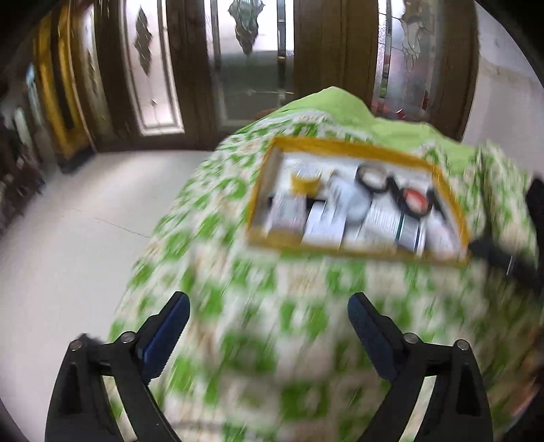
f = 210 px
Input: Which is the more distant of the point at <213, 74> and the point at <347, 71>?
Output: The point at <213, 74>
Input: Distance of the point at <148, 209> from the lens, in meters?
Output: Around 0.98 metres
Input: Tell me the distance between the camera and the point at <122, 123>. Answer in meters.
Output: Around 1.36 metres
